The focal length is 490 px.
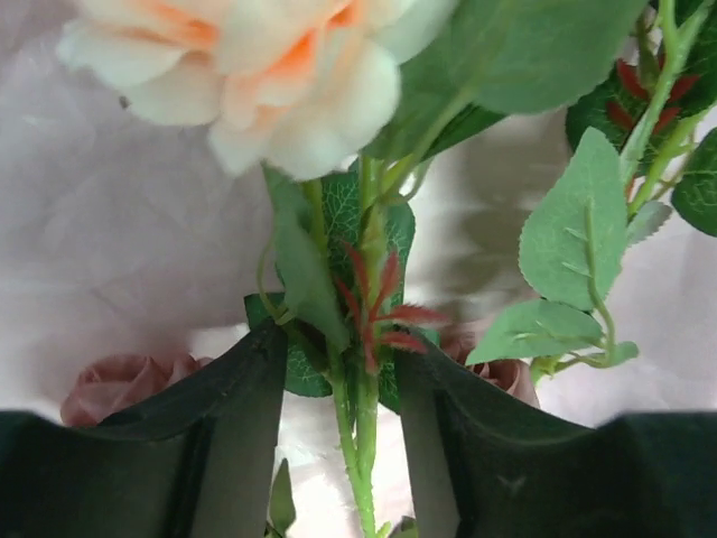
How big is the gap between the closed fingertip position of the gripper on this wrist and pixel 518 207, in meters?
0.074

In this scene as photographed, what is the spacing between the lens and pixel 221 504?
0.070m

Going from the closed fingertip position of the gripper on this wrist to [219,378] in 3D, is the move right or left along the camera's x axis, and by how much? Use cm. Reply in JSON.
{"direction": "left", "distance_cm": 2.1}

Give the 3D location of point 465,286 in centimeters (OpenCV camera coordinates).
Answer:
(3.8, 0.6, 17.5)

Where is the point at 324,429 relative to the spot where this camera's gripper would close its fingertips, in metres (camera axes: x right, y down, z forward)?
(-0.007, 0.044, 0.039)

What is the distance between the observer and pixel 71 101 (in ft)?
0.361

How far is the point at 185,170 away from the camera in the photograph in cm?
12.6

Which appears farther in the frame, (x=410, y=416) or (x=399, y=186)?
(x=399, y=186)

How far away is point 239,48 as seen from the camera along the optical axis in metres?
0.084

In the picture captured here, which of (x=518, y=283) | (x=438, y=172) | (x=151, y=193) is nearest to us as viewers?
(x=151, y=193)

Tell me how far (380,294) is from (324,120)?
54 mm

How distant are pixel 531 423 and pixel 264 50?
7.6cm

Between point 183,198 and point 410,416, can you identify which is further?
point 183,198

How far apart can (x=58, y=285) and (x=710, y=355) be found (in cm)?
28.1

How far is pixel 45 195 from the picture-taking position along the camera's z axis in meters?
0.118

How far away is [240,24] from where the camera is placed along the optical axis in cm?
8.2

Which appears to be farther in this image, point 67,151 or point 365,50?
point 67,151

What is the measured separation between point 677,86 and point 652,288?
104 mm

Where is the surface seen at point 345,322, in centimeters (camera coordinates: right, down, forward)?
(-0.4, 1.5, 13.4)

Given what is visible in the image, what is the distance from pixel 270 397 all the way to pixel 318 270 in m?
0.034

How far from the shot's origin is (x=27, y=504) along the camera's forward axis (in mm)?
33

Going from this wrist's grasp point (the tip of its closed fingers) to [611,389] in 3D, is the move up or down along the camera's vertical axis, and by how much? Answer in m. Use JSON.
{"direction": "down", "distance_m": 0.039}

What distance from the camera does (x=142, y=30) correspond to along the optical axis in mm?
84

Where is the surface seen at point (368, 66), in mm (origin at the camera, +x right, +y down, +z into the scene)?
(2, -36, 87)

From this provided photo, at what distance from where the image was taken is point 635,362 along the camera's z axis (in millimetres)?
230

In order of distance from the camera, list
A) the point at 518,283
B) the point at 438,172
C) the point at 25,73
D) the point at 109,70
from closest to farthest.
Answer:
1. the point at 109,70
2. the point at 25,73
3. the point at 438,172
4. the point at 518,283

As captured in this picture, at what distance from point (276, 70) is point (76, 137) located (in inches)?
2.36
